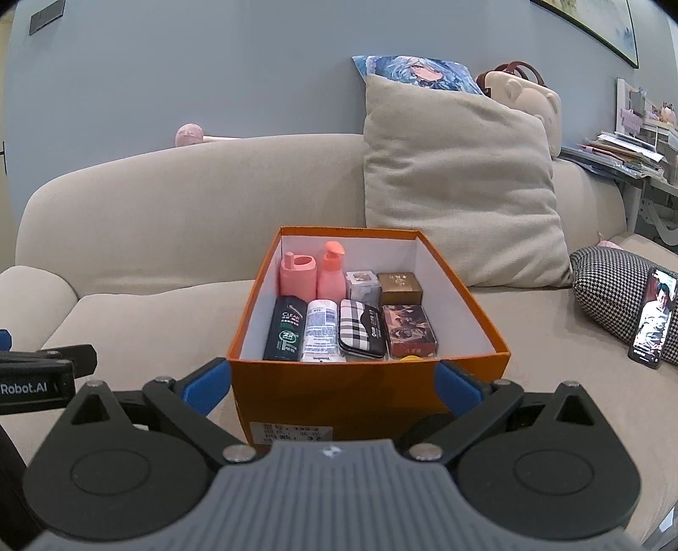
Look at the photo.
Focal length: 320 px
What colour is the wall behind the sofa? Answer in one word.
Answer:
Blue
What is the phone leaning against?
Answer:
The phone is leaning against a dark patterned pillow on the sofa.
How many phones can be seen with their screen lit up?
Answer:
One phone
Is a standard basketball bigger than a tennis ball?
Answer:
Yes, a standard basketball is much bigger than a tennis ball.
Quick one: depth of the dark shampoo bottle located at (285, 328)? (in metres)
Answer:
0.355 m.
